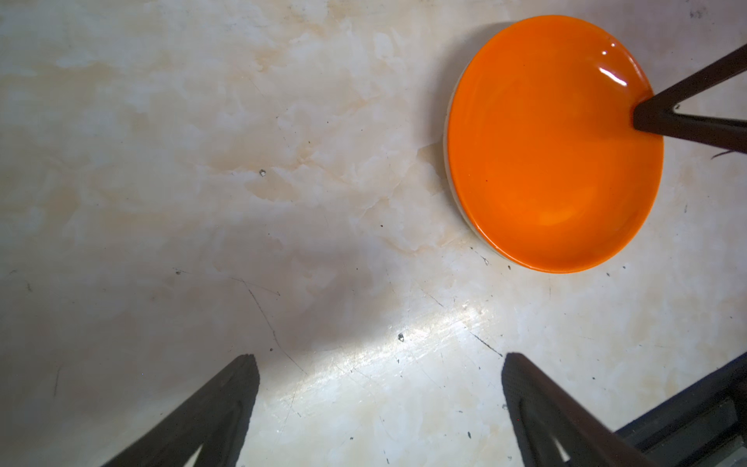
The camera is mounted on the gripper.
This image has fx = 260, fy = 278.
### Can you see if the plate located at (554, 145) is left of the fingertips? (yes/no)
no

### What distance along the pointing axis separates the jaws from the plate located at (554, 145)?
13.0 centimeters or so.

